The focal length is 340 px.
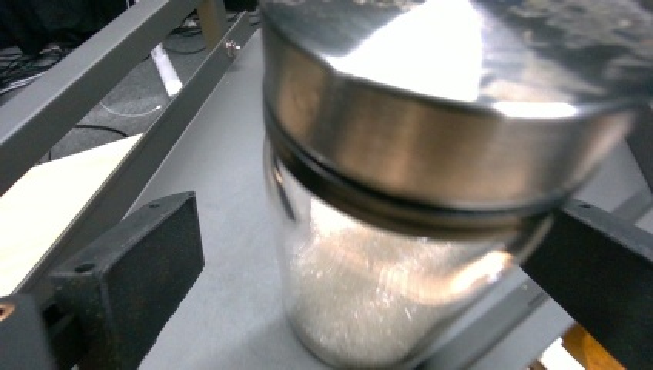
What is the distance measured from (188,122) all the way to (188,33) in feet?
6.364

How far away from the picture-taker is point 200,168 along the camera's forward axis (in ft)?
0.621

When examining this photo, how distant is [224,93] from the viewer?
230mm

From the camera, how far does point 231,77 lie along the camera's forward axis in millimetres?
241

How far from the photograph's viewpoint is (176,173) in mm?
186

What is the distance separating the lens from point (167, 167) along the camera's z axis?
188 mm

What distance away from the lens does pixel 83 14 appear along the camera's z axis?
158.3cm

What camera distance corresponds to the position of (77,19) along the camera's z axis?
5.154 ft

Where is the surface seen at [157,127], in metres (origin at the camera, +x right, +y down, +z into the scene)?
(-0.093, -0.032, 0.182)

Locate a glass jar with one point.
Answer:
[401, 232]

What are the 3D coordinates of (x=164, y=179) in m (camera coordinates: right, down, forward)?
(-0.089, -0.003, 0.183)

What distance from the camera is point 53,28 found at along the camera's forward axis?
151.7 cm
